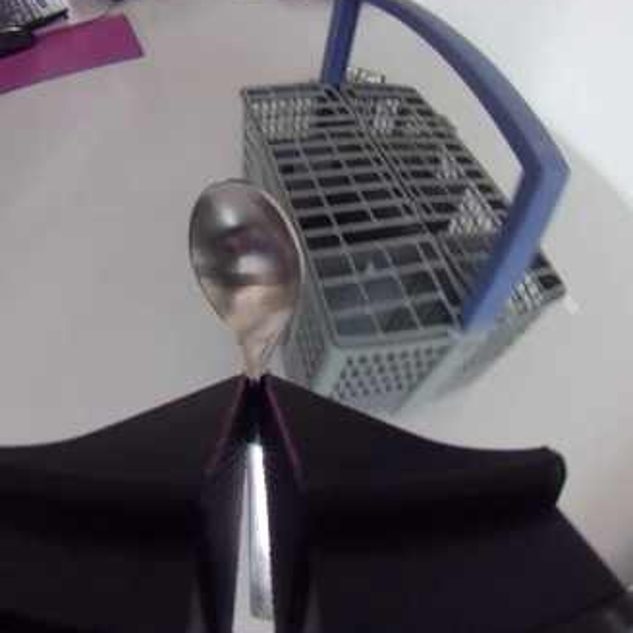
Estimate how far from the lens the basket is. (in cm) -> 23.1cm.
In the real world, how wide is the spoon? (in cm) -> 2.5cm.
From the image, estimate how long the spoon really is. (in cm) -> 3.8cm.
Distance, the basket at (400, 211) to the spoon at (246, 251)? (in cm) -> 15.5cm.
